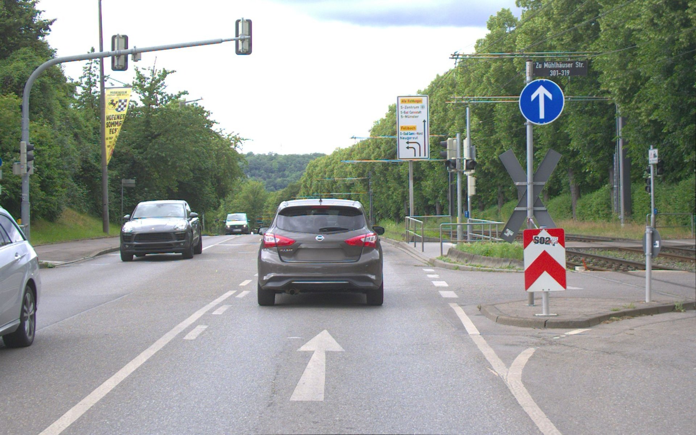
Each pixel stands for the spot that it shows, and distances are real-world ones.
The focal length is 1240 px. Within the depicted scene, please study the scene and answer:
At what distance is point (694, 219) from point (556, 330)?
33936 millimetres

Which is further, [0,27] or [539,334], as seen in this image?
[0,27]

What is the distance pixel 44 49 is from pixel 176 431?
4855cm

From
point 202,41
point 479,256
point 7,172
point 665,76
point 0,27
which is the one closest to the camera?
point 479,256

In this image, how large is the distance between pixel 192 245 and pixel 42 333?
824 inches

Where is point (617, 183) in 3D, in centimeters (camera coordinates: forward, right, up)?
(5855, 1281, 139)

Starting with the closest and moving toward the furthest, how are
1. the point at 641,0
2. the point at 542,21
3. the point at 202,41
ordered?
the point at 202,41
the point at 641,0
the point at 542,21

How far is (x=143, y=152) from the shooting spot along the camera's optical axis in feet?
230

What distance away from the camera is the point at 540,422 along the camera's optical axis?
27.9 ft

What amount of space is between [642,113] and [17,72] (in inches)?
1003

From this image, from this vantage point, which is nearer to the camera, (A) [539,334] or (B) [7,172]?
(A) [539,334]

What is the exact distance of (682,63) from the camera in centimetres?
4313

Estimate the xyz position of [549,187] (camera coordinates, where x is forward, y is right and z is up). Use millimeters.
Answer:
(74521, 12234, 1507)

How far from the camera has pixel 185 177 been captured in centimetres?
7469

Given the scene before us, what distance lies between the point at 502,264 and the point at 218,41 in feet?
33.2

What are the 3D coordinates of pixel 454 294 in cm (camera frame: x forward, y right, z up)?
(1974, 172, -129)

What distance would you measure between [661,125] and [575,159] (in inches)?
716

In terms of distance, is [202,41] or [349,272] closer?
[349,272]

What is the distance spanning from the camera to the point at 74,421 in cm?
848

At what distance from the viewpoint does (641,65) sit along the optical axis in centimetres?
4857

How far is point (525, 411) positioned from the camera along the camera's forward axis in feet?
29.1

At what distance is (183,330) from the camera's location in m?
14.1

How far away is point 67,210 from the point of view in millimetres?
51709
